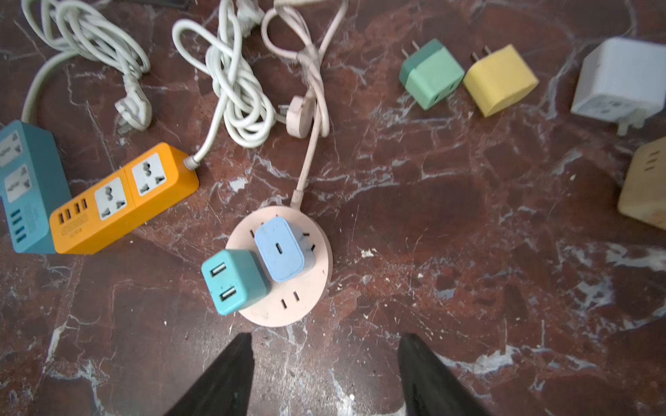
The teal plug at (x=233, y=282) left or right of gripper?
Answer: left
With respect to the orange power strip at (x=122, y=201), what is the relative position of the teal plug at (x=233, y=282) along the camera's left/right, up/down and forward/back axes?
Answer: right: 0.15m / down: 0.06m / back: 0.08m
Tell me whether the orange power strip has to head closer to the camera or farther from the camera to reach the pale blue plug at (x=282, y=248).
Answer: closer
What horizontal direction, left or right, takes the pale blue plug at (x=282, y=248) to the orange power strip in this picture?
Answer: left
In the picture, does the path from the round pink socket to the orange power strip go down or up?
Answer: up
Moving the orange power strip horizontally to reach the round pink socket: right or left?
Answer: right
